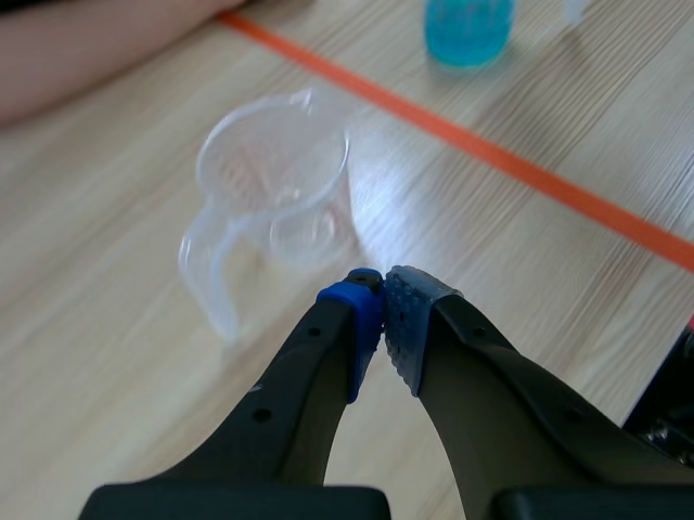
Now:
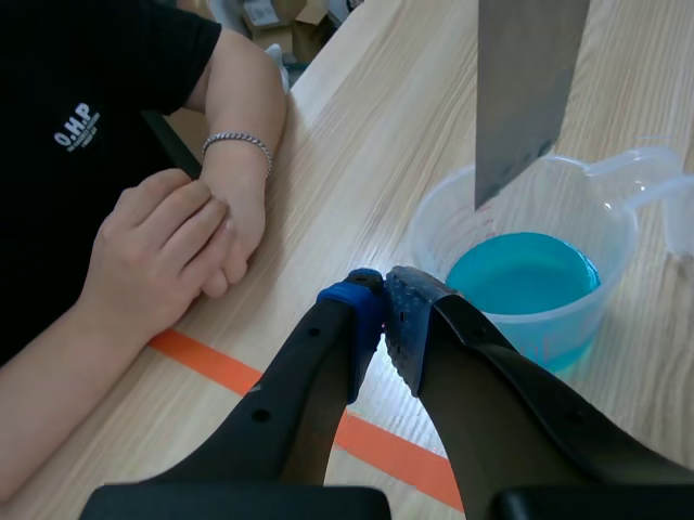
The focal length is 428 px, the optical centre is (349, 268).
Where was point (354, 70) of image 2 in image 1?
out of view
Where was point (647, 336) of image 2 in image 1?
[528, 60]
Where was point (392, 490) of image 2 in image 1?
[358, 101]
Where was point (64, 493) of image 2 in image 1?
[143, 82]
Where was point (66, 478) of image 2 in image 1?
[144, 76]
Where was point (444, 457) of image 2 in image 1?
[392, 92]
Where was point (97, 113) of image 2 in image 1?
out of view
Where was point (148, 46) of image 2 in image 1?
out of view
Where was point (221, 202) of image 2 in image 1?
out of view
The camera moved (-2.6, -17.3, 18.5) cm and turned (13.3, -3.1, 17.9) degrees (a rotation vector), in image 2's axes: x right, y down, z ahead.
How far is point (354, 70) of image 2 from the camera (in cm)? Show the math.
In image 1: out of view, so can't triangulate
Depth by eye ≈ 47.8 cm
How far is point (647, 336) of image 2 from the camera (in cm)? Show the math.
In image 1: (528, 60)
Lens distortion: small
Without the rotation = (528, 60) rotated by (-13.3, 3.1, -17.9) degrees = (484, 125)
Shift in y = 125 - 336 = -211 px
Pixels from centre = 125 - 268 = -143 px
Depth = (focal length * move down - pixels from centre * move ahead) / shift = (428 * (-17.3) - (-143) * 18.5) / (-211) = (-7404.4 - (-2645.5)) / (-211) = -4758.9 / (-211) = 22.6 cm
